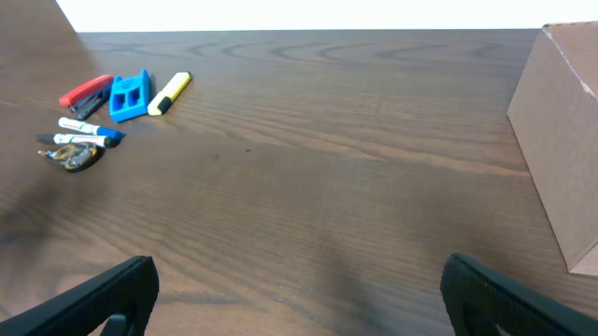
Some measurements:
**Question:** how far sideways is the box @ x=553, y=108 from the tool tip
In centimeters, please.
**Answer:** right: 20.5 cm

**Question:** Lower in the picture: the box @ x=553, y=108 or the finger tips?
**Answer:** the finger tips

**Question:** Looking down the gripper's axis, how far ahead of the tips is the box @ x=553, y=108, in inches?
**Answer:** approx. 6.6 in

